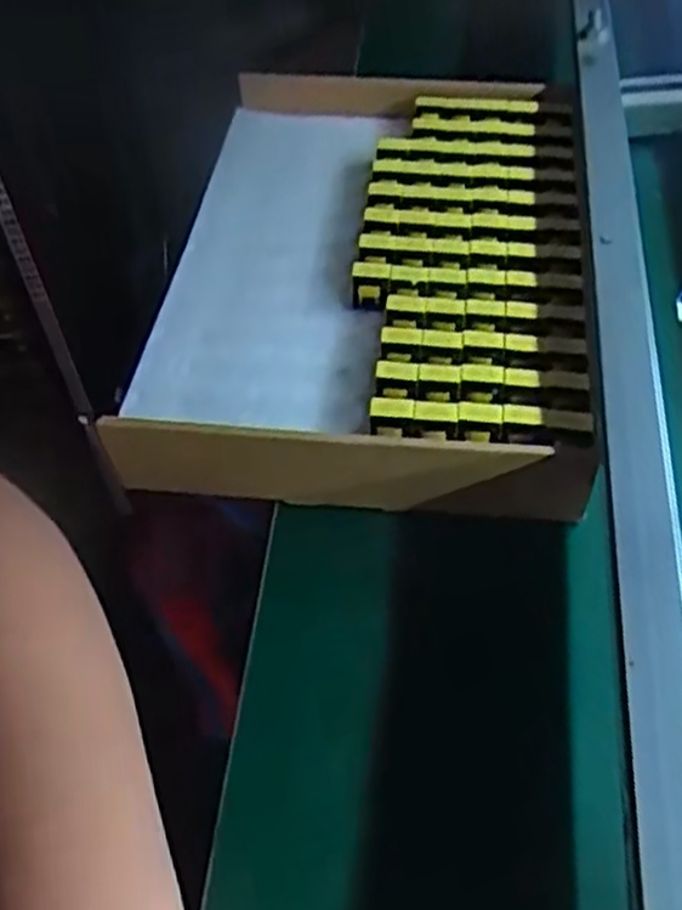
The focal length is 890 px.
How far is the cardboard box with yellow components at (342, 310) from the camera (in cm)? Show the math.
Opposite edges: (98, 421), (596, 421)
Physical span ≈ 28.9 cm
Span in pixels = 596 − 98 = 498 px
Distance from the camera = focal length × physical span ÷ span in pixels = 890 × 28.9 ÷ 498 = 51.6 cm
